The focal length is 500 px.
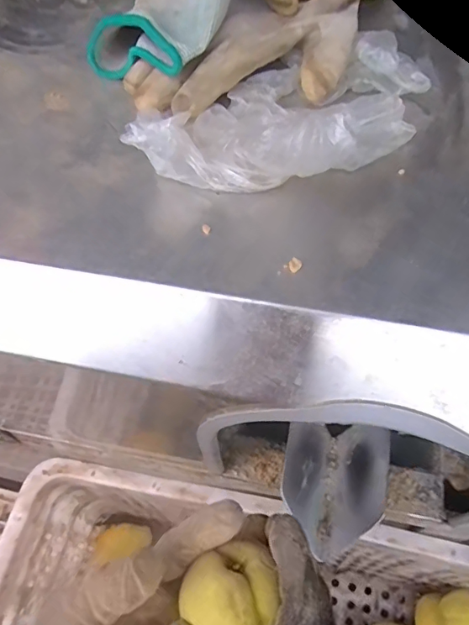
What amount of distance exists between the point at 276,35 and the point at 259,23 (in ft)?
0.062

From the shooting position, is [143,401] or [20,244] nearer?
[20,244]

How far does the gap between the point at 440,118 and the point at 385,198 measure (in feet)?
0.253

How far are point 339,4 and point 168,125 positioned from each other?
0.167 m

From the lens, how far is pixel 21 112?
1.009 ft

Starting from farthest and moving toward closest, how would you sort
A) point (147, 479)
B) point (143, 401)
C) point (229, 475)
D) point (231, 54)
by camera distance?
point (143, 401), point (147, 479), point (229, 475), point (231, 54)

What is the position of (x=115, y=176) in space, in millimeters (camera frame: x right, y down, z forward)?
(-67, -76, 278)

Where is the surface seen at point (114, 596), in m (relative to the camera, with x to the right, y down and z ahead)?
(-0.060, 0.143, 0.249)

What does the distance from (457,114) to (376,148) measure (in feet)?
0.234

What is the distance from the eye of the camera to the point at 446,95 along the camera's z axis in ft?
0.999

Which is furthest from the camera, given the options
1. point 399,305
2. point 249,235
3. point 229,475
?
point 229,475

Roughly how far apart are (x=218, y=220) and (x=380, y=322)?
99 millimetres

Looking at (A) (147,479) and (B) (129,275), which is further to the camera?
(A) (147,479)

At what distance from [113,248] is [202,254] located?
0.046m

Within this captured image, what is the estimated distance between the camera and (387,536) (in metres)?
0.448

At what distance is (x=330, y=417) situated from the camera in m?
0.241

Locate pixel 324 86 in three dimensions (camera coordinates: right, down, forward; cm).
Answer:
(5.2, -13.2, 28.8)

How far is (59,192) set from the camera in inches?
10.69

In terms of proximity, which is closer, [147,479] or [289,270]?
[289,270]

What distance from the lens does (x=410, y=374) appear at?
9.02 inches

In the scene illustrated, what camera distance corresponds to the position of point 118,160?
284mm

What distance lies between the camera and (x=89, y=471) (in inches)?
19.33

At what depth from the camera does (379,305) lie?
23.0 centimetres
